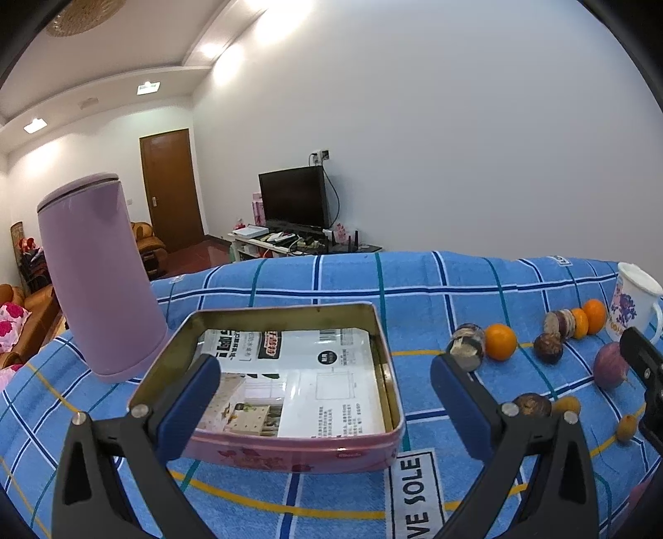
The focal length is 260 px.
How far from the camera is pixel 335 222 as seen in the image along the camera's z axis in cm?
181.1

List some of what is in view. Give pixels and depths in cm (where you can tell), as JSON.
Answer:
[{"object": "blue checked cloth", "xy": [414, 281], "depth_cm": 29.2}, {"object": "tall lilac canister", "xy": [97, 277]}, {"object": "pink tin", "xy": [289, 449], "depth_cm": 12.4}]

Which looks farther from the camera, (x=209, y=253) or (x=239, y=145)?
(x=209, y=253)

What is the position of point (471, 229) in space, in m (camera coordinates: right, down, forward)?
(0.758, -0.280, 1.128)

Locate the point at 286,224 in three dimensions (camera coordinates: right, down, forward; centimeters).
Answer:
(-31.3, -48.9, 203.6)

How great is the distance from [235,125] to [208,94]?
117.9 cm

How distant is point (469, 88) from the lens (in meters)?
0.807

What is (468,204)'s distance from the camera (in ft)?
3.587

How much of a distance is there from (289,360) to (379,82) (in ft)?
5.191

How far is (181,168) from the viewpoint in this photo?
346.7cm

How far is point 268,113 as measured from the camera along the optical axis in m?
1.907

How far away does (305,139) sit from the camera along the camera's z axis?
173.2cm

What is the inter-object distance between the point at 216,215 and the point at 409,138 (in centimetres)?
314.3

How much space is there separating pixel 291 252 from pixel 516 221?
1.357 metres

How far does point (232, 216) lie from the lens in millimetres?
3088

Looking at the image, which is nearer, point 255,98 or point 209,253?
point 255,98

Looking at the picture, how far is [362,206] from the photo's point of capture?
159.5cm

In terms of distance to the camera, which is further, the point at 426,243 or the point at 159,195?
the point at 159,195
